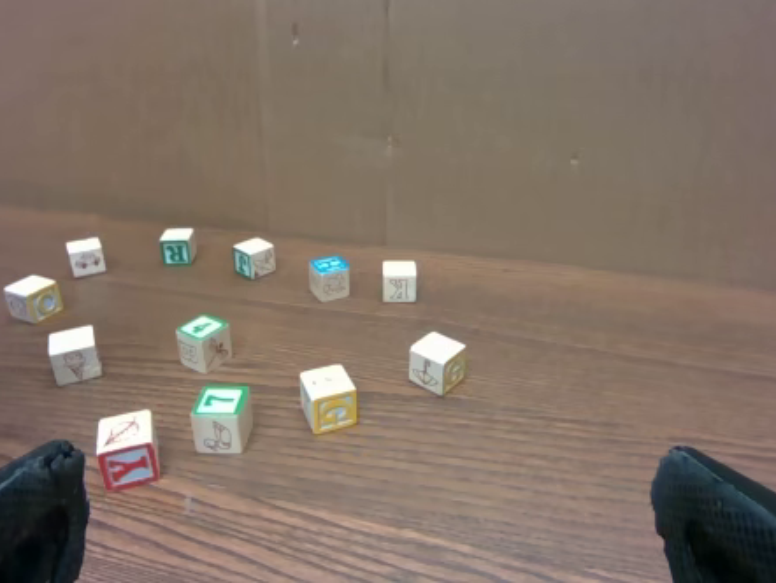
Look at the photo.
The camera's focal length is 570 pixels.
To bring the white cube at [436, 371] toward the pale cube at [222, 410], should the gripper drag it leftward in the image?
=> yes
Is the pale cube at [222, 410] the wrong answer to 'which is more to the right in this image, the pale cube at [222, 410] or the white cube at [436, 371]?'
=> yes
